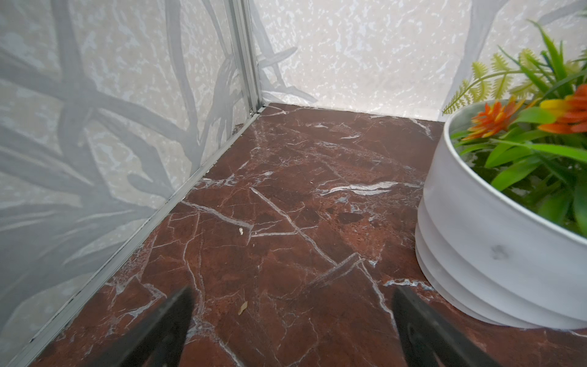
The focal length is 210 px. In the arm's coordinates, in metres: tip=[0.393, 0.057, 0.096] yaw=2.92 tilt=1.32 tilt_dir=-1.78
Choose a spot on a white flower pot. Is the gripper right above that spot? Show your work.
White flower pot: at (504, 264)
Going straight down, the gripper lands at: (299, 346)
Offset right in the picture ≈ 0.106 m
Offset up in the picture ≈ 0.013 m
Picture right, in the arm's axes = (cos(yaw), sin(yaw)) = (cos(2.92), sin(2.92)) = (-0.976, 0.220)
Picture up, in the arm's axes = (-sin(yaw), cos(yaw)) = (-0.220, -0.976)
Move = offset right × picture right + offset up × picture up = 0.106 × (-0.976, 0.220) + 0.013 × (-0.220, -0.976) = (-0.106, 0.011) m
Goal = tip + move = (0.393, 0.057) + (-0.106, 0.011) = (0.287, 0.068) m
Distance to move = √((-0.106)² + 0.011²) = 0.107 m
Lined up (within 0.02 m)? 0.107 ≥ 0.02, so no
